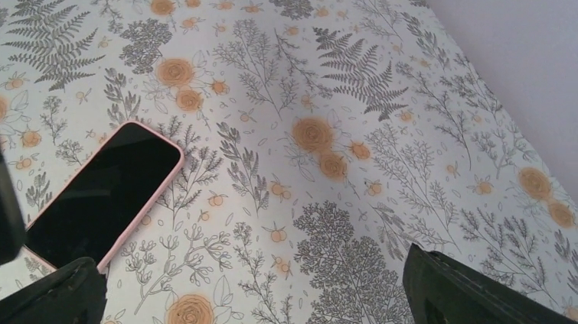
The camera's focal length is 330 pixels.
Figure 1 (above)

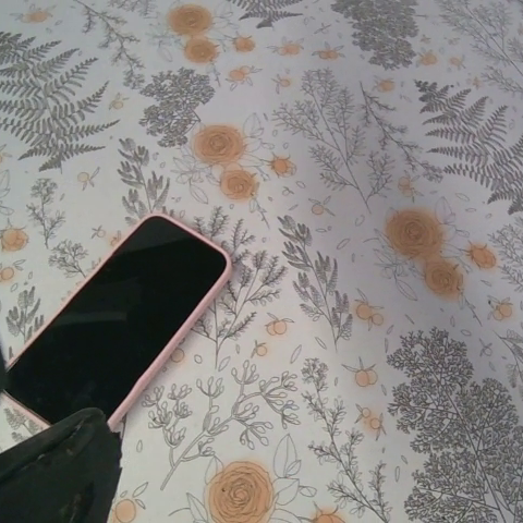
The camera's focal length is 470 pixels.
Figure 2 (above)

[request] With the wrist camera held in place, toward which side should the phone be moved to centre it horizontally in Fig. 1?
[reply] right
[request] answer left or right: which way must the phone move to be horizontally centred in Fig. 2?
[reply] right
